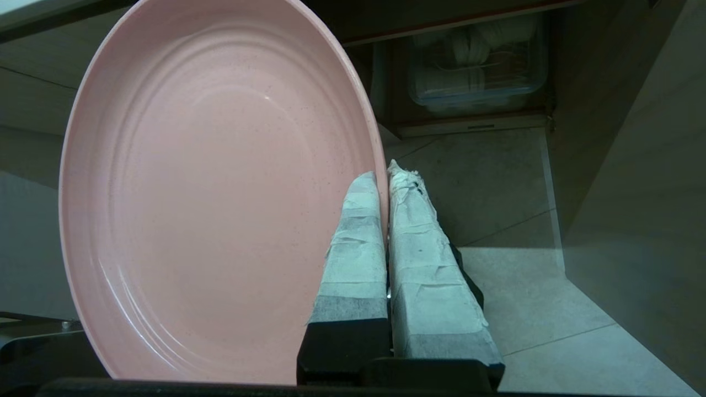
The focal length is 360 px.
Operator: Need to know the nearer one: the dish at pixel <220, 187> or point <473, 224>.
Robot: The dish at pixel <220, 187>.
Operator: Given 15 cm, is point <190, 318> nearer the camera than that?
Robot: No.
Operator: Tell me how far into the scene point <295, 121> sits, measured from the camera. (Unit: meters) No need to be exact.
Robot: 0.17 m.
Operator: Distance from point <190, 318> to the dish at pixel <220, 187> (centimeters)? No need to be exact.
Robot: 8 cm.
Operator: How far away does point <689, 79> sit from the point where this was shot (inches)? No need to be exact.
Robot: 11 in.
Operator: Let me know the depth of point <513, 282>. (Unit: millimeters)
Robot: 1023 mm.
